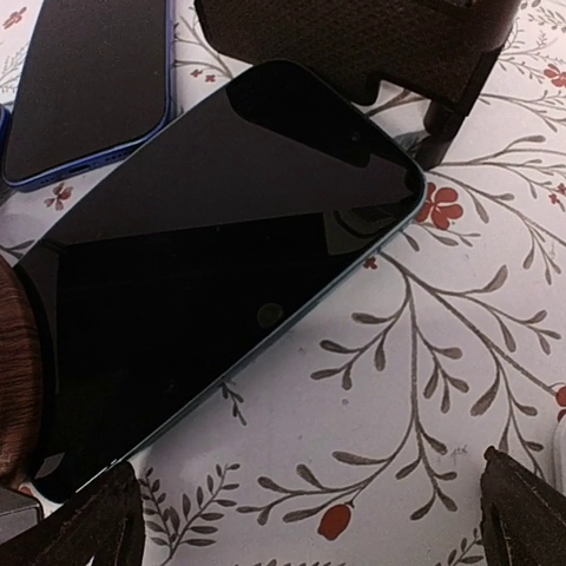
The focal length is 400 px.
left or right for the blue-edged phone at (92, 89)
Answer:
left
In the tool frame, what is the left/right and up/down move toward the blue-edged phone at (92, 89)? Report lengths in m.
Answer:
left by 0.079; up by 0.099
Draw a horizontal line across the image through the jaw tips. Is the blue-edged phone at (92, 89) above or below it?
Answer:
above
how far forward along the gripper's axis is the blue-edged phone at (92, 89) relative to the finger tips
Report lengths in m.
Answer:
0.077
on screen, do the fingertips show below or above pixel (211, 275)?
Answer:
below
